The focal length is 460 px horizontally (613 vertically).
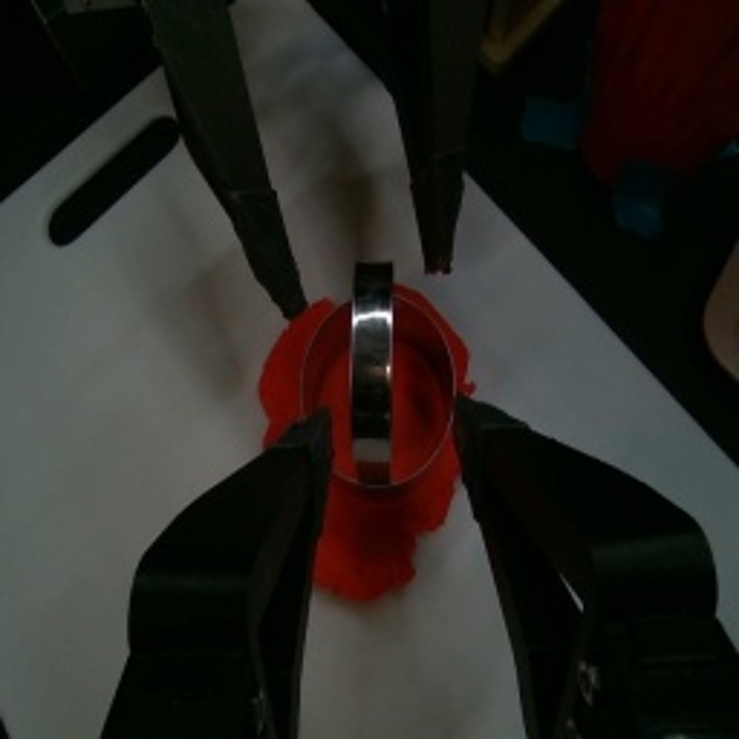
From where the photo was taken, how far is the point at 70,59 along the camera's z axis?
27.3cm

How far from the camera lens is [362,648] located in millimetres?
189

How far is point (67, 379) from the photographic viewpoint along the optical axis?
0.228 metres

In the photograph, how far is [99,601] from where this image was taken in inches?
7.78

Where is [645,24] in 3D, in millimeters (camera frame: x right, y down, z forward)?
(108, -102, 178)

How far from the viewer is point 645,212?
236 mm

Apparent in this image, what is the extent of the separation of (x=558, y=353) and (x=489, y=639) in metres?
0.106

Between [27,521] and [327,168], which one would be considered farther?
[327,168]

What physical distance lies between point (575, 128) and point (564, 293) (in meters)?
0.080

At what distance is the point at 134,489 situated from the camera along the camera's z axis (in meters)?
0.211

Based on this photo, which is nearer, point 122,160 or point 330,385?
point 330,385

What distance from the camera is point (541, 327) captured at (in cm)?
22.7

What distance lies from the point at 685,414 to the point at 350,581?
0.166 meters

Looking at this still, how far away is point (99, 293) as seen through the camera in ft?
0.792

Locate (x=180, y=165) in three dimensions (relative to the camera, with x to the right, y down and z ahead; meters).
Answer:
(-0.112, -0.089, 0.264)

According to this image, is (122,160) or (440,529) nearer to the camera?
(440,529)

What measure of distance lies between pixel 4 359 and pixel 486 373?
0.246 metres

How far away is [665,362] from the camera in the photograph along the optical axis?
21.9cm

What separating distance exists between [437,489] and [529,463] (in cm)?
10.5

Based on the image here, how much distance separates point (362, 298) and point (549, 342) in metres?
0.125

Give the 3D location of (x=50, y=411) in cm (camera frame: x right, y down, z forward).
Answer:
(-16.0, 1.6, 22.3)
